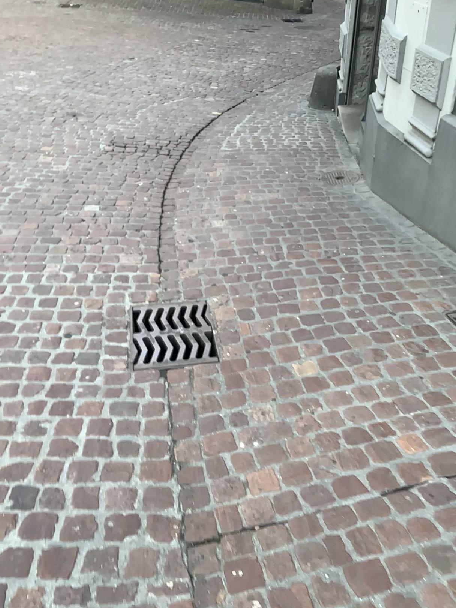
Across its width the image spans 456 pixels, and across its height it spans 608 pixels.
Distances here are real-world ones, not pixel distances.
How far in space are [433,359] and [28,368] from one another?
63.5 inches

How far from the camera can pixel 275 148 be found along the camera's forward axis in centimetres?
493

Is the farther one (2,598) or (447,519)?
(447,519)

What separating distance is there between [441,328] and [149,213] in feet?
6.47

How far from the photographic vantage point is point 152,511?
1810mm

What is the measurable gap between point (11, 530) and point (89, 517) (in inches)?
8.8

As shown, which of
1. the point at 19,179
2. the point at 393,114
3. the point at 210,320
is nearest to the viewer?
the point at 210,320

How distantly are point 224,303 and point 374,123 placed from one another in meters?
1.91

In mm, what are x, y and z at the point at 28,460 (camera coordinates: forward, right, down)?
(1960, -653, 513)

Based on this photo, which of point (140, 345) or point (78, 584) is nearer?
point (78, 584)

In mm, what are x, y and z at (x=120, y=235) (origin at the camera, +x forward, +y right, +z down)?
(3507, -625, -398)

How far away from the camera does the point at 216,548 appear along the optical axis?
1701 millimetres

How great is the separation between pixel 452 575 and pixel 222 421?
0.88 m

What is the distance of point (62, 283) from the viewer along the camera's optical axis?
3.00 m

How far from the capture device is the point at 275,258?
3239 millimetres

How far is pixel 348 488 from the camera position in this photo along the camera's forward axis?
1860 millimetres

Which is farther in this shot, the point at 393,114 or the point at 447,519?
the point at 393,114

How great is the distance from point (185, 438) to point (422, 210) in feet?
6.83

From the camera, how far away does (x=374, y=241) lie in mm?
3385

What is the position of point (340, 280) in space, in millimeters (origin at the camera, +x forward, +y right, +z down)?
(3006, 557, -115)

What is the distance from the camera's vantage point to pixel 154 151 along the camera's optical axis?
4862mm

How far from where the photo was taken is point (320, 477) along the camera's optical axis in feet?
6.25

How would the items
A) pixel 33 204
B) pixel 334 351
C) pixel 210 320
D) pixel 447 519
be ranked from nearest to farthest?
1. pixel 447 519
2. pixel 334 351
3. pixel 210 320
4. pixel 33 204
